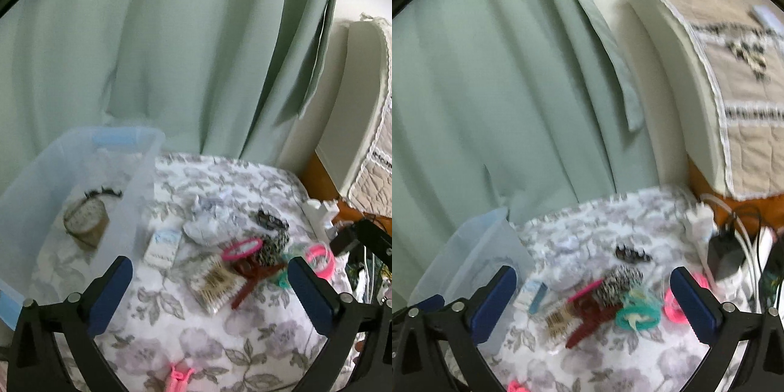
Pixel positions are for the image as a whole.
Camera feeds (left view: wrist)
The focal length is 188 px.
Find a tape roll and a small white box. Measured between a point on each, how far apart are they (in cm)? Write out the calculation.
Tape roll: pixel (87, 221), depth ≈ 26.4 cm
Small white box: pixel (162, 247), depth ≈ 29.1 cm
Gap in the image plane ≈ 13.3 cm
Depth gap = 29.1 - 26.4 = 2.7 cm
Straight-line distance = √(gap in the image plane² + depth gap²) = √(13.3² + 2.7²) = 13.6 cm
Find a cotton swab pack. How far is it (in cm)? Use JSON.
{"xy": [213, 283], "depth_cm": 26.0}
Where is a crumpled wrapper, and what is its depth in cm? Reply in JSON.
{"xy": [209, 221], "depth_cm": 31.1}
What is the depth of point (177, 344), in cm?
20.6
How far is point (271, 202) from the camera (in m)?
0.448
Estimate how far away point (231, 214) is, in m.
0.322
